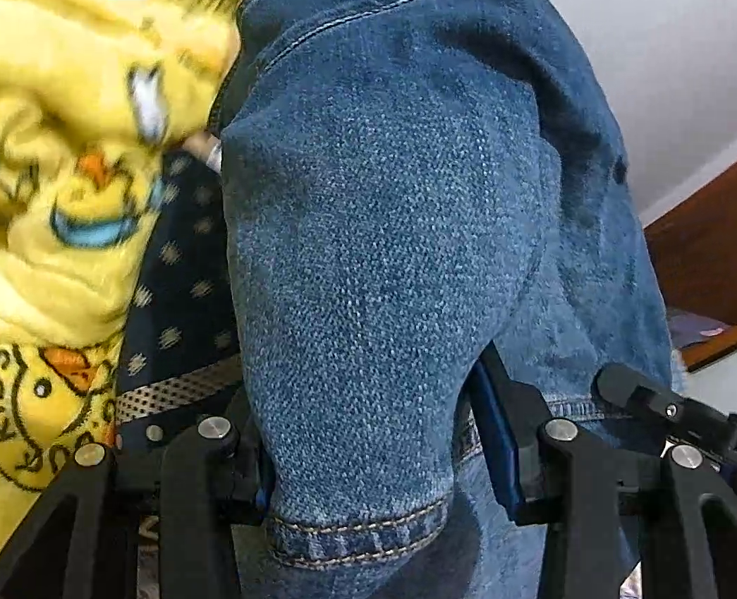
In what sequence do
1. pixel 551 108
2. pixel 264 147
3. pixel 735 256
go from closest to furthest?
pixel 264 147
pixel 551 108
pixel 735 256

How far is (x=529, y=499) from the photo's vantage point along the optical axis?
2.79 inches

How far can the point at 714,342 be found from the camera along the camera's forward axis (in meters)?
1.117

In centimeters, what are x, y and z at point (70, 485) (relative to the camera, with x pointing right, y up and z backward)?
(-5.5, -3.7, -6.1)

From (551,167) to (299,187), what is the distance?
91mm

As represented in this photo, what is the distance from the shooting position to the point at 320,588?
0.079 meters

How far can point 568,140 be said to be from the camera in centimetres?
13.4

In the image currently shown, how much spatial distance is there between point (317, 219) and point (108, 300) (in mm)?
155

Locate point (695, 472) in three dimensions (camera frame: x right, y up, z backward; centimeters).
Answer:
(6.3, -3.7, -6.2)

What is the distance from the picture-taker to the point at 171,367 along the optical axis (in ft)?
0.662

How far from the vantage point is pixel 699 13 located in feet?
3.209

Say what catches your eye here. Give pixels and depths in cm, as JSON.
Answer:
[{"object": "dark dotted cloth", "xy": [176, 305], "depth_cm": 21.3}]

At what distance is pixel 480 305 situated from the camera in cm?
9.9

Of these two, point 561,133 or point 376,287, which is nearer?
point 376,287

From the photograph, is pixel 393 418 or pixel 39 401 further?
pixel 39 401

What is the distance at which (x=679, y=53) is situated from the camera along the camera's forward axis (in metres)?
1.169
